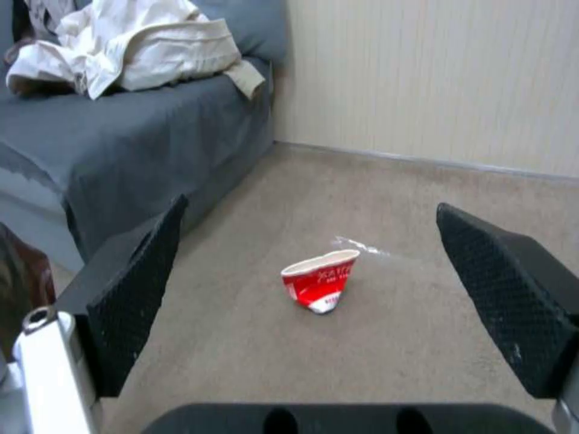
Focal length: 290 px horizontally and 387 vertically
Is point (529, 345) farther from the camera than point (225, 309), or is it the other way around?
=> point (225, 309)
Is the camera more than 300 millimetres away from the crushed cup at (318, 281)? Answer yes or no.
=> yes
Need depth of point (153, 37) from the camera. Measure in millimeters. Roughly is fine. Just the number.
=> 760
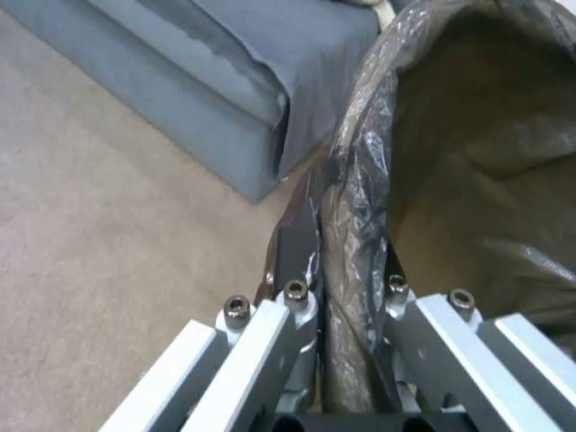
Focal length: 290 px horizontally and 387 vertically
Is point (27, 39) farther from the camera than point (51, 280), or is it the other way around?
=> point (27, 39)
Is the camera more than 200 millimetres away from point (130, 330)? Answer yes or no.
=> yes
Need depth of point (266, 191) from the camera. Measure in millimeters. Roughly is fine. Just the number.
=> 685
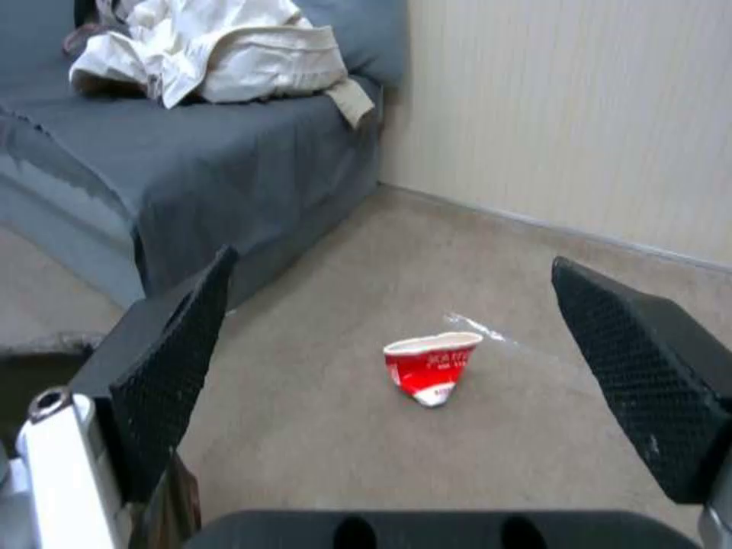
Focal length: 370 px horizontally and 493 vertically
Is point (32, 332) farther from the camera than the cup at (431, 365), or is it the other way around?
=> point (32, 332)
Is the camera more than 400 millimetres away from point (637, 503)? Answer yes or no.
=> yes
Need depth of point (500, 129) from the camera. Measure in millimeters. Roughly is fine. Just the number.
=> 1039
